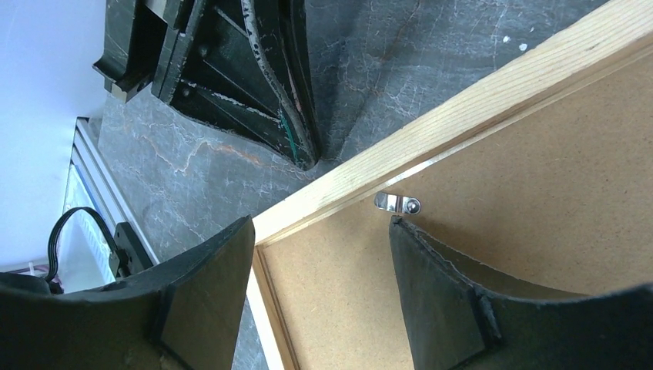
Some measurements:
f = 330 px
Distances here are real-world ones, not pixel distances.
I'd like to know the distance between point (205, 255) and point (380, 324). ~103 mm
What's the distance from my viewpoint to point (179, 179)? ~301 mm
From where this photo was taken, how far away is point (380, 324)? ~163 mm
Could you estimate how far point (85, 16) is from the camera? ~419 mm
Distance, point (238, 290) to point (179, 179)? ~212 mm
